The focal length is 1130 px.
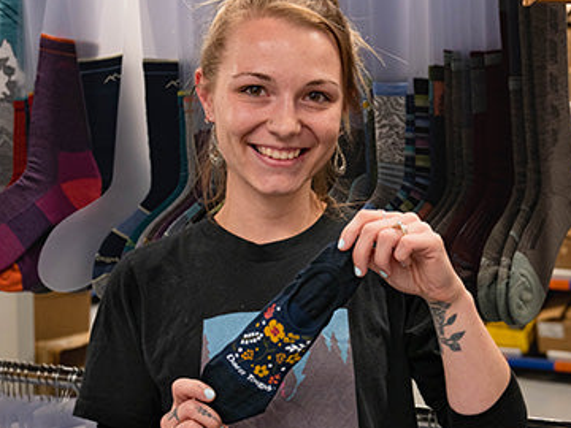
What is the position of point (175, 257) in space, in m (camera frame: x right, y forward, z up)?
(-0.15, 1.58, -0.06)

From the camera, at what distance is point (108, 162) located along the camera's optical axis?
227 cm

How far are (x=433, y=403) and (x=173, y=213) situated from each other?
79cm

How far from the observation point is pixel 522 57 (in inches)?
76.1

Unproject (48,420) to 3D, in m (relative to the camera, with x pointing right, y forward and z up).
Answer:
(-0.49, 2.31, -0.43)

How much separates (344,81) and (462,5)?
51 cm

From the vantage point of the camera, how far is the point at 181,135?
217 centimetres

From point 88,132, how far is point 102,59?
0.15 metres

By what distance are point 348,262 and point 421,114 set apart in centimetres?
67

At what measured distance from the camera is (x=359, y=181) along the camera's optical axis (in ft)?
6.81

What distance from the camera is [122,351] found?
1.55m

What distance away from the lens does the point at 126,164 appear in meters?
2.30

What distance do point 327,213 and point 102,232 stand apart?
30.4 inches

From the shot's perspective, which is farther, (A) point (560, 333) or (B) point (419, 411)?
(A) point (560, 333)

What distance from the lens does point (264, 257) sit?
153 centimetres

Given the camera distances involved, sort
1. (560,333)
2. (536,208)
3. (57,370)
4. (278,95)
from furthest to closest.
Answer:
(560,333), (57,370), (536,208), (278,95)

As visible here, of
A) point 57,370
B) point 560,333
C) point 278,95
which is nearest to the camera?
point 278,95

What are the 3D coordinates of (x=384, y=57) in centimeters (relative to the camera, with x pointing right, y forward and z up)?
(18, 203, 28)

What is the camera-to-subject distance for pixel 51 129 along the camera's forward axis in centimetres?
223

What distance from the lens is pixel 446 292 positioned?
139cm

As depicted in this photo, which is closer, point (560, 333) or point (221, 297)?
point (221, 297)

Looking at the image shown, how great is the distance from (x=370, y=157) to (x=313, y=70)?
2.01 feet
